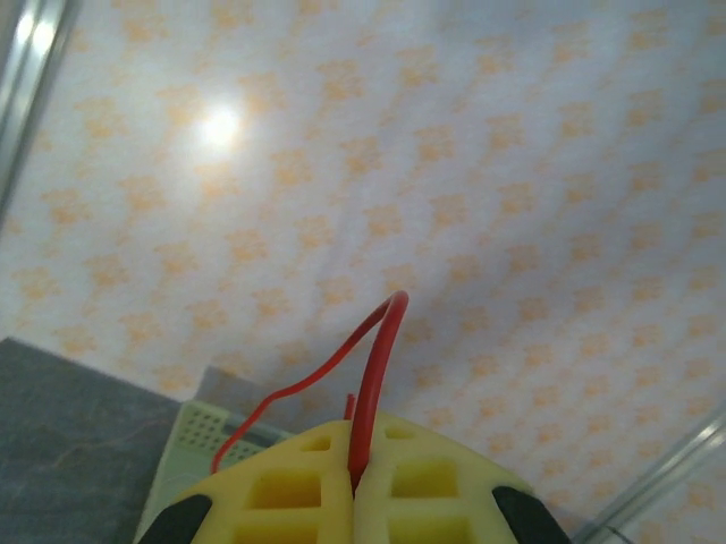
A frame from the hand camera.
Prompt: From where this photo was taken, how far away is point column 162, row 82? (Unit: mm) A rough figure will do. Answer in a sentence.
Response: Point column 162, row 82 sits about 506 millimeters away.

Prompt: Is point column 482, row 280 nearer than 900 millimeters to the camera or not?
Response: yes

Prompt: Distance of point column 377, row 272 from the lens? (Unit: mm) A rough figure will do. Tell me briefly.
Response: 642 millimeters, roughly.

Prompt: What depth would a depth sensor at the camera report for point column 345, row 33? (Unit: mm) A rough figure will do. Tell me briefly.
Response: Estimated at 506 millimeters.

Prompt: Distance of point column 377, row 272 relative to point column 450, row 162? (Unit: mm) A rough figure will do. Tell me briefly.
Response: 182 millimeters or so.

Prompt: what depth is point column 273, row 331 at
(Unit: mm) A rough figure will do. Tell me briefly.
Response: Maybe 665 millimeters.

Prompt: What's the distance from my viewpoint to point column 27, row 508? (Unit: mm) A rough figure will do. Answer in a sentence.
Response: The depth is 464 millimeters.

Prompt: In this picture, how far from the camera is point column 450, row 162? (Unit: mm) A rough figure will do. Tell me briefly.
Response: About 584 millimeters from the camera.

